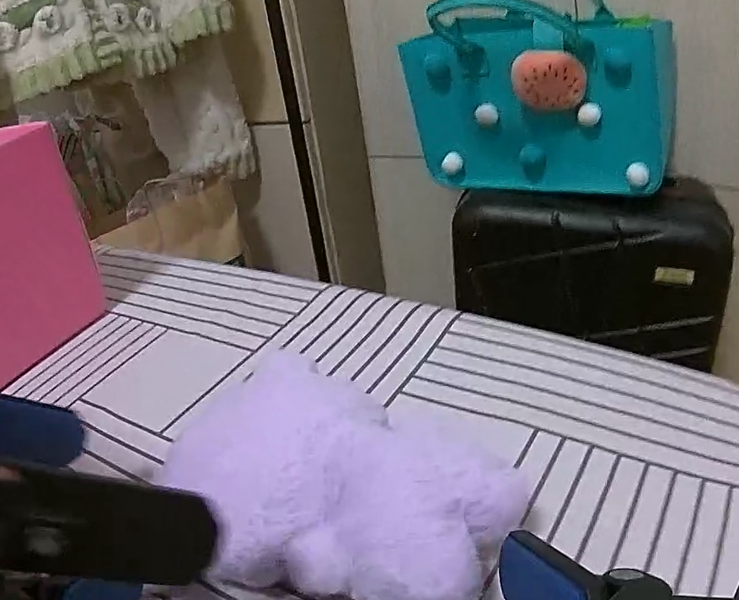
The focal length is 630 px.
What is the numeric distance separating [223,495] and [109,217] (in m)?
1.143

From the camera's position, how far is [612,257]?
673 millimetres

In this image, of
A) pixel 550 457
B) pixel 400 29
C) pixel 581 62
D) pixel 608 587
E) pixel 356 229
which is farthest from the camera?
pixel 356 229

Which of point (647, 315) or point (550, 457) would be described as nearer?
point (550, 457)

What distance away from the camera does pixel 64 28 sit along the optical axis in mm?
806

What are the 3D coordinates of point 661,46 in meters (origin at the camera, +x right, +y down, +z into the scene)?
(0.323, -0.291, 0.607)

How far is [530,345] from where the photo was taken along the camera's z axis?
0.802 feet

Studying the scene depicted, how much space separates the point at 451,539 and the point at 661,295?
624 mm

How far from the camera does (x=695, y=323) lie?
66.5cm

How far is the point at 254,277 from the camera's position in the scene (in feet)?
1.064

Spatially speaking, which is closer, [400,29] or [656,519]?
[656,519]

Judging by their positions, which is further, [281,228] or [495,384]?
[281,228]

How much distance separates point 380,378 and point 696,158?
74.0 centimetres

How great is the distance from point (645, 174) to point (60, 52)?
80.5cm

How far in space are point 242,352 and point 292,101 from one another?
0.573 meters

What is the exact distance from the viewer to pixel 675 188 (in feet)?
2.328

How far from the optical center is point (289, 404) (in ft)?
0.534

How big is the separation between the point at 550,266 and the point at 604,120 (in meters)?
0.181

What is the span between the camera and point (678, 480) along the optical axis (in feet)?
0.571

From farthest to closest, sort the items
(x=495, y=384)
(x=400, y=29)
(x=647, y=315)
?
1. (x=400, y=29)
2. (x=647, y=315)
3. (x=495, y=384)

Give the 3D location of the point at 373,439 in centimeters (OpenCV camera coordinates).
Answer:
(0.1, 3.4, 15.1)

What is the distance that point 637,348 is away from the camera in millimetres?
708

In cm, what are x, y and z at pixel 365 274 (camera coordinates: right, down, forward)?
(-0.9, -5.5, 134.3)
